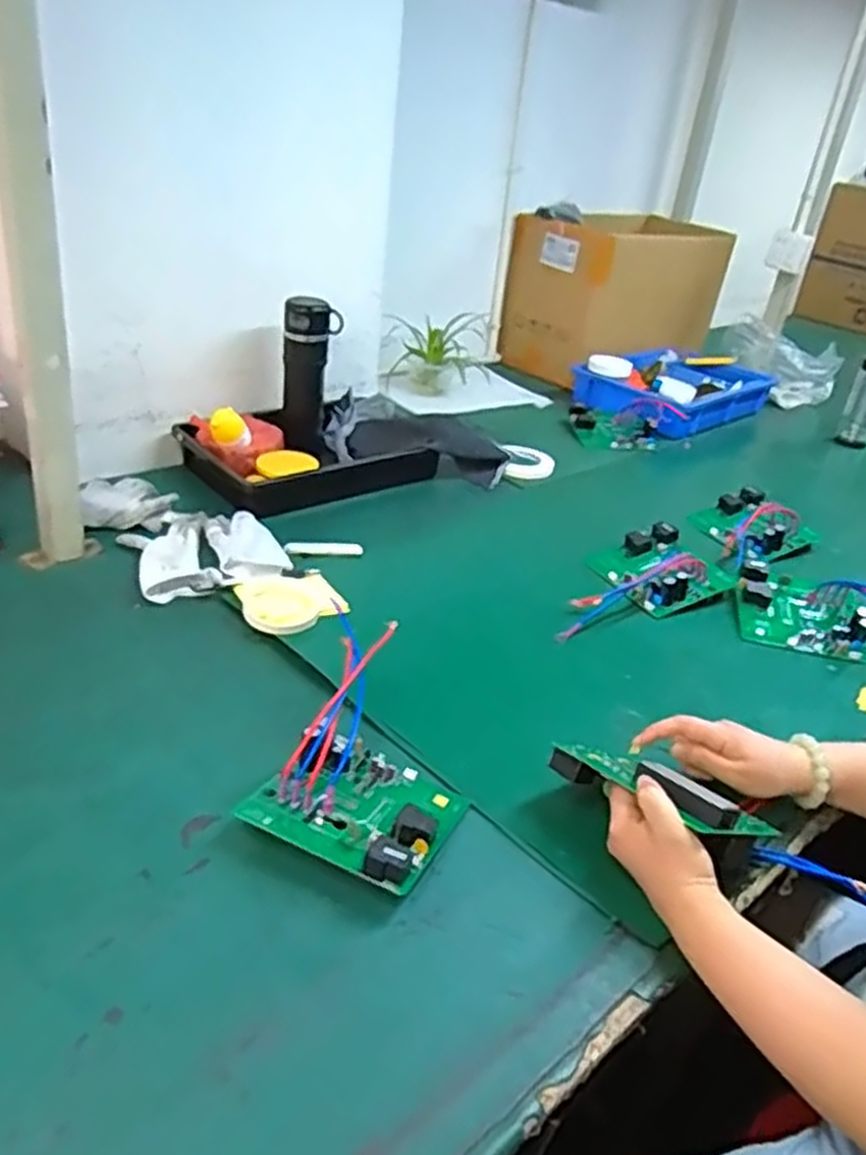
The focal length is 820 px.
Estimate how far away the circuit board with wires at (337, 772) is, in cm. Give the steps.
Endpoints: (398, 624), (281, 841)
Actual span ≈ 20.8 cm
Span in pixels = sqrt((398 - 281)^2 + (841 - 624)^2) = 247 px
Distance from the camera = focal length * actual span / span in pixels = 820 * 20.8 / 247 = 69.1 cm
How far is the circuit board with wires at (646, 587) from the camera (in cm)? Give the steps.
Endpoints: (556, 639), (732, 580)
Actual span ≈ 24.5 cm
Span in pixels = sqrt((732 - 556)^2 + (639 - 580)^2) = 186 px
Distance from the camera = focal length * actual span / span in pixels = 820 * 24.5 / 186 = 108.0 cm
